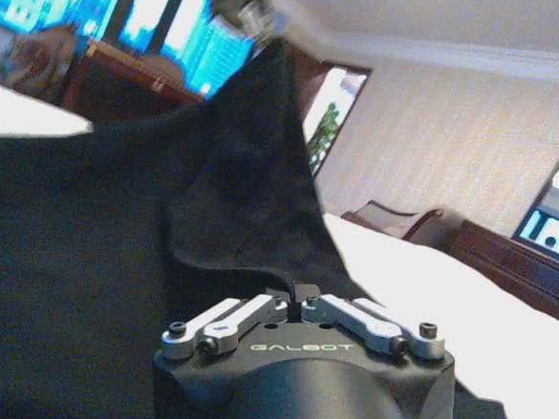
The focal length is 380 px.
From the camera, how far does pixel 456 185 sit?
11.332 ft

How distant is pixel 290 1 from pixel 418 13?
170.7 centimetres

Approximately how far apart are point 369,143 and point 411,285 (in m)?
3.840

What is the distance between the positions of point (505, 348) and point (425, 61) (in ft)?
13.453

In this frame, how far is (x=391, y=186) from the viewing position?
12.831 feet

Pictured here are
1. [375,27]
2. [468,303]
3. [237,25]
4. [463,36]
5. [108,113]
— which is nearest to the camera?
[237,25]

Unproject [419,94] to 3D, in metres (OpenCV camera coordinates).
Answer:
(1.471, -1.222, 3.948)

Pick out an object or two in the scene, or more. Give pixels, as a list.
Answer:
- black cotton T-shirt (113, 250)

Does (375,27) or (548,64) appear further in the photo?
(375,27)

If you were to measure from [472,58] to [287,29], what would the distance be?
217.6 centimetres

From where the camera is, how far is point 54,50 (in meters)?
2.593

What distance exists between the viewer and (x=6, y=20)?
292.7 cm

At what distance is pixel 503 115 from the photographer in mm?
3313

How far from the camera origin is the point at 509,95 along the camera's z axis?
3313mm

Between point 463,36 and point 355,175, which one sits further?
point 355,175

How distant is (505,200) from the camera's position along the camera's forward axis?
3148 millimetres

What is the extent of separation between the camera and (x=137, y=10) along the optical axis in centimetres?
337.1

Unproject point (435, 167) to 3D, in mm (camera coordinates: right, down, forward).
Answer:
(1504, -408, 3634)
